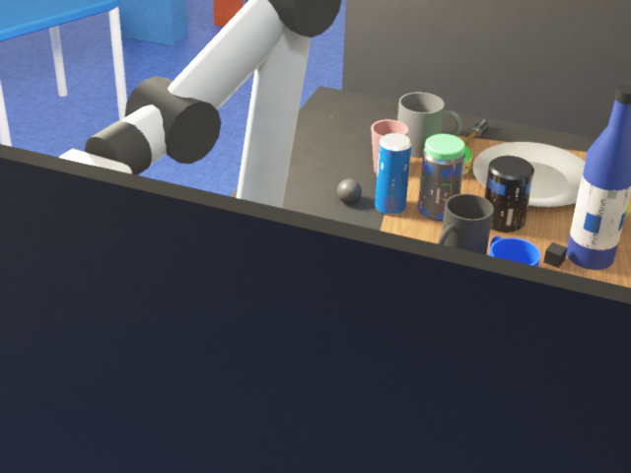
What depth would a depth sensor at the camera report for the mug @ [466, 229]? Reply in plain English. Estimated at 1.54 meters.
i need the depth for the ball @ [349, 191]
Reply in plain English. It's about 1.73 meters away.
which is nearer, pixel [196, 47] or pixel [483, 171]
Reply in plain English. Pixel [483, 171].
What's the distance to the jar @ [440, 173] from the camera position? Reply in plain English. Approximately 1.66 meters.
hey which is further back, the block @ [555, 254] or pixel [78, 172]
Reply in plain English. The block @ [555, 254].
